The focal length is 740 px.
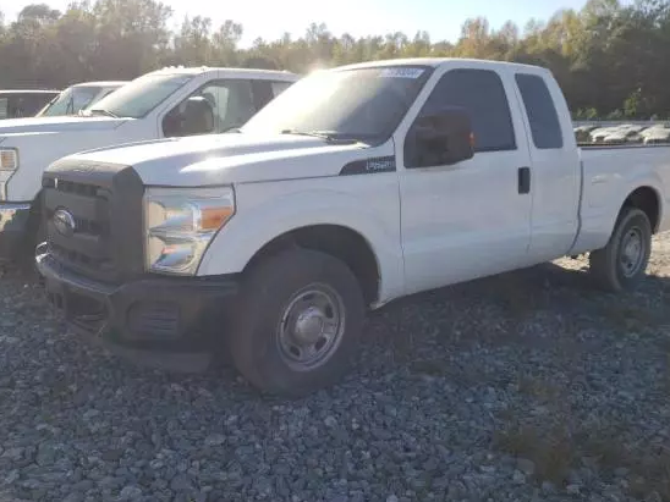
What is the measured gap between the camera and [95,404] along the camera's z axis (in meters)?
4.28

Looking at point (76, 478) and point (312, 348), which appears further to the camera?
point (312, 348)

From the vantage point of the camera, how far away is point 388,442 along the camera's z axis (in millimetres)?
3894

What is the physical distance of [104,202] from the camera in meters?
4.12

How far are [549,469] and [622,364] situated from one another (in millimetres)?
1825

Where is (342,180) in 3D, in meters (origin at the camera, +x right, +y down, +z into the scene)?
(0.05, -0.42, 4.40)

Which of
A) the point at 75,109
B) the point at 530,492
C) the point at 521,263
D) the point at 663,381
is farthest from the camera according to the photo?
the point at 75,109

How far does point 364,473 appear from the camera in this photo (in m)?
3.60

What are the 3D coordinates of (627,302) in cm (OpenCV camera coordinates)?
(265, 47, 671)

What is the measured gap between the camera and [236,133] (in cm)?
537

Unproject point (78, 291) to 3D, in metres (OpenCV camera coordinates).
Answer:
(-1.43, 0.23, 4.19)

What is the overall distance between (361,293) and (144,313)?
1306 millimetres

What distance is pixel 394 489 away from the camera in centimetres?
345

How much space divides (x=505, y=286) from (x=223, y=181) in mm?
3688

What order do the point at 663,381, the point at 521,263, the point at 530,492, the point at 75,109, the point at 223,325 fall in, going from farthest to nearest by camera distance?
1. the point at 75,109
2. the point at 521,263
3. the point at 663,381
4. the point at 223,325
5. the point at 530,492

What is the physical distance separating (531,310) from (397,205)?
214 centimetres

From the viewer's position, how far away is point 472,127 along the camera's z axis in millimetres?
5309

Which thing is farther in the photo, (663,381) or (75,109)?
(75,109)

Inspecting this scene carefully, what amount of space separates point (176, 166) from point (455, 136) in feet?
5.72

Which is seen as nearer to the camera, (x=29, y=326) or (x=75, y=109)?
(x=29, y=326)

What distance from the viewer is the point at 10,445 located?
12.5 ft

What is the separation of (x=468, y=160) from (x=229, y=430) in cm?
244

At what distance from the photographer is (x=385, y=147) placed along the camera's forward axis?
4.64m
